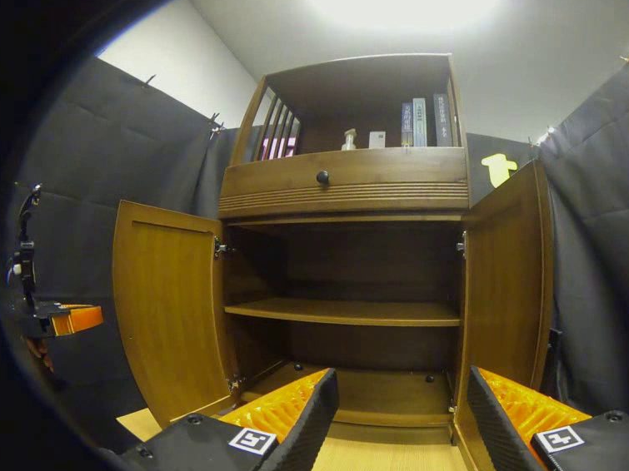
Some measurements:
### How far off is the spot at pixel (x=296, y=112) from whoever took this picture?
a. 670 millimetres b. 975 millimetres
b

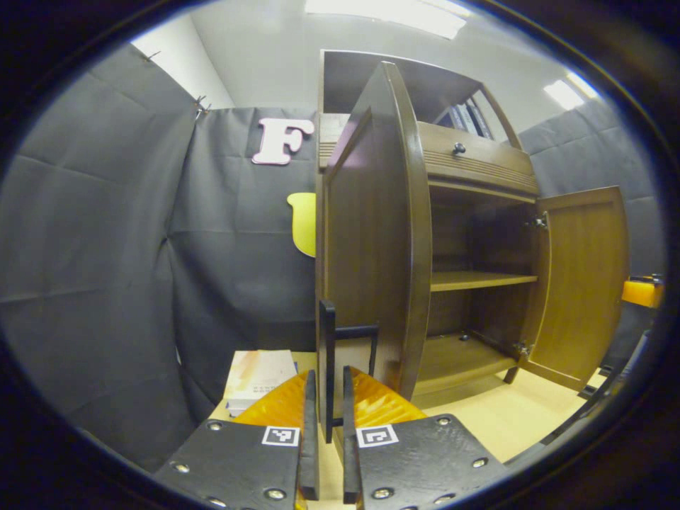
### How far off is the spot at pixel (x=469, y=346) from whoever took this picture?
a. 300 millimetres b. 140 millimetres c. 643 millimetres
c

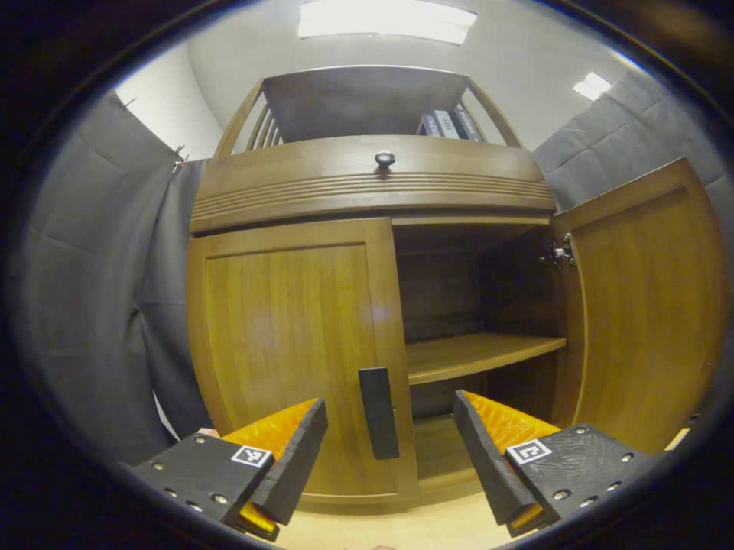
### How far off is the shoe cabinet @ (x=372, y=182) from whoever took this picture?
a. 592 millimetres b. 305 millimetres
b

